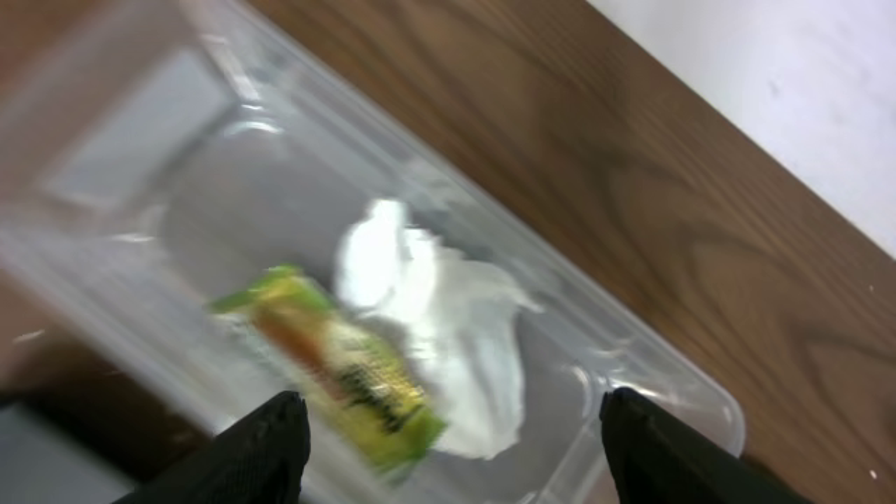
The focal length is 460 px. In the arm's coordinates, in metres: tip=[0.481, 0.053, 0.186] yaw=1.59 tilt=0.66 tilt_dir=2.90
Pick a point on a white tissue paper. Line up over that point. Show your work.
White tissue paper: pixel (409, 282)
Going straight down, the gripper lands at: (394, 366)
Offset right in the image ≈ 0.007 m
Offset up in the image ≈ 0.045 m
Image right, in the arm's axes = (cos(yaw), sin(yaw)) = (cos(1.59), sin(1.59)) = (-0.019, 1.000)
Image up, in the arm's axes = (-sin(yaw), cos(yaw)) = (-1.000, -0.019)
Move = offset right * image right + offset up * image up = 0.007 * (-0.019, 1.000) + 0.045 * (-1.000, -0.019) = (-0.045, 0.006) m
Target = tip + move = (0.481, 0.053) + (-0.045, 0.006) = (0.436, 0.059) m
Distance to move = sqrt((-0.045)^2 + 0.006^2) = 0.045 m
Already lined up (within 0.02 m)? 0.045 >= 0.02, so no
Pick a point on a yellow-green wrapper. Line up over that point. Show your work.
Yellow-green wrapper: pixel (346, 371)
Going straight down, the gripper lands at: (394, 366)
Offset right in the image ≈ -0.025 m
Offset up in the image ≈ -0.003 m
Image right, in the arm's axes = (cos(yaw), sin(yaw)) = (cos(1.59), sin(1.59)) = (-0.019, 1.000)
Image up, in the arm's axes = (-sin(yaw), cos(yaw)) = (-1.000, -0.019)
Move = offset right * image right + offset up * image up = -0.025 * (-0.019, 1.000) + (-0.003) * (-1.000, -0.019) = (0.003, -0.025) m
Target = tip + move = (0.481, 0.053) + (0.003, -0.025) = (0.484, 0.028) m
Distance to move = sqrt(0.003^2 + (-0.025)^2) = 0.025 m
Already lined up (within 0.02 m)? 0.025 >= 0.02, so no
